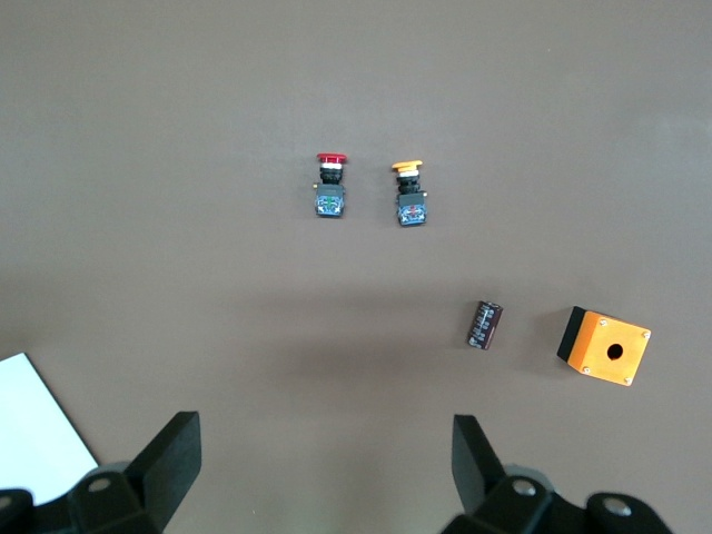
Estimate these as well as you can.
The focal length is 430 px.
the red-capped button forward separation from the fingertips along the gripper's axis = 39.4 centimetres.
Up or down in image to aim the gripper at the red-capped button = Up.
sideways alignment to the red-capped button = Left 2.4 centimetres.
